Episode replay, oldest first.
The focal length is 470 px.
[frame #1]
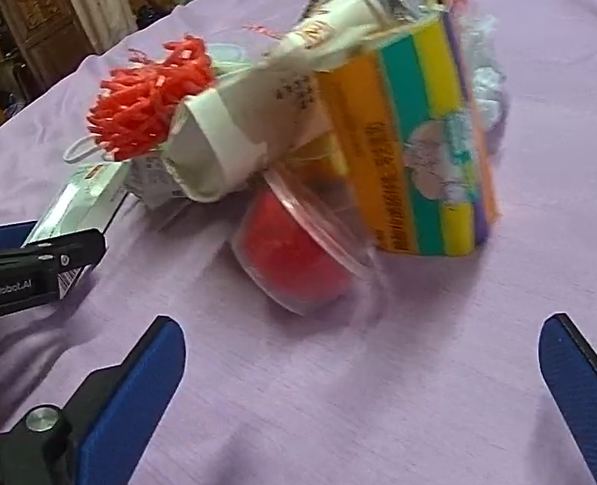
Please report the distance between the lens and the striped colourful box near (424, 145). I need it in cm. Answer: 14.8 cm
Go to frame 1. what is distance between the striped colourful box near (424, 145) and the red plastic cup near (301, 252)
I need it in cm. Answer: 5.4 cm
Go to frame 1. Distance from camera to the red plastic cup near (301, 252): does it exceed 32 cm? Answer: nope
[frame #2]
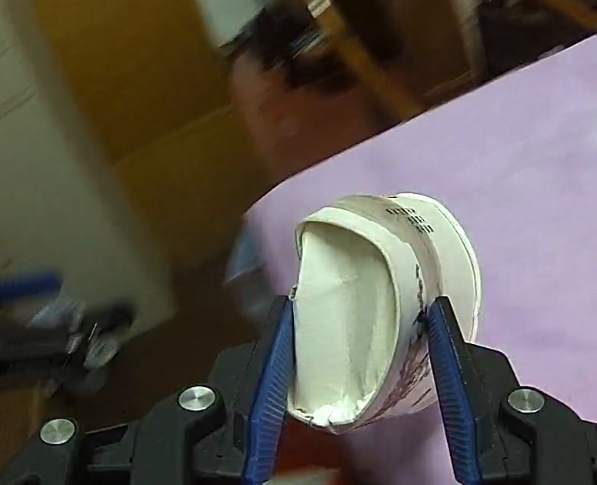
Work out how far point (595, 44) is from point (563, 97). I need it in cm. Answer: 14.2 cm
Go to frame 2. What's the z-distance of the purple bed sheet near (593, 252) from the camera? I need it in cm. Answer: 25.1 cm
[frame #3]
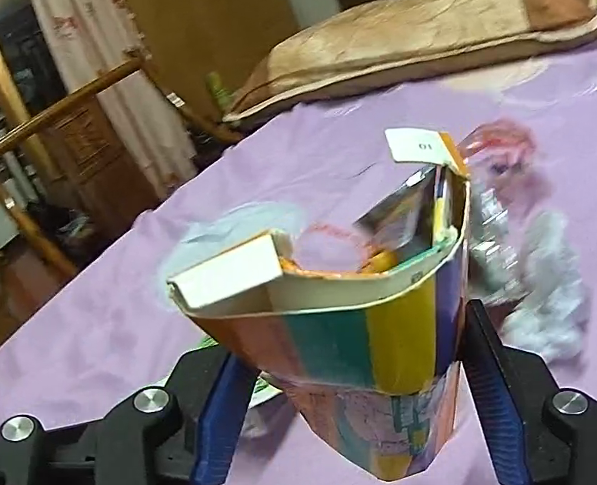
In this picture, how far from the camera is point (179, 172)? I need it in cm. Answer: 210.9 cm
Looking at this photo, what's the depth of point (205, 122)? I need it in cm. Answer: 120.4 cm
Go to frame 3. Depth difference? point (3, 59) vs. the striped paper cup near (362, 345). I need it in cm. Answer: 307.0 cm
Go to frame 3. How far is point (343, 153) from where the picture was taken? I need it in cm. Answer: 52.0 cm
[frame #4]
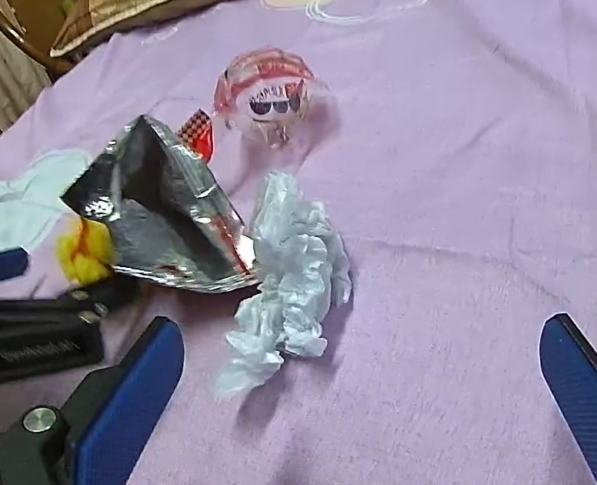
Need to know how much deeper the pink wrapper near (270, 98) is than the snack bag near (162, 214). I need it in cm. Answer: 7.5 cm
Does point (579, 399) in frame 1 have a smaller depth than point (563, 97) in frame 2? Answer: yep
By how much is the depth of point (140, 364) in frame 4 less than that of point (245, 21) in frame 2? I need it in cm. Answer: 430.4 cm
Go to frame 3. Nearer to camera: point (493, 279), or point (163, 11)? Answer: point (493, 279)
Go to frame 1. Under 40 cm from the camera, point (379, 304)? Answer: yep
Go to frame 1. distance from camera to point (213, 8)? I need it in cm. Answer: 58.1 cm
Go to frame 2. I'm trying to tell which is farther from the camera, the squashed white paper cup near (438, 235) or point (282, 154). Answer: point (282, 154)
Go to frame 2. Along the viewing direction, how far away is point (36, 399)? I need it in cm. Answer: 121.4 cm
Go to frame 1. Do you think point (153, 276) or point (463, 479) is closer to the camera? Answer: point (463, 479)
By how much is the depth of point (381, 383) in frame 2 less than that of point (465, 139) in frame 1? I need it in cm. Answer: 4.1 cm
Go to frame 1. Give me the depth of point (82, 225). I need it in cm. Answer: 24.7 cm
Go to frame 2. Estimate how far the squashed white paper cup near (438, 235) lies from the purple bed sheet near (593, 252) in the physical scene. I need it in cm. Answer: 17.9 cm
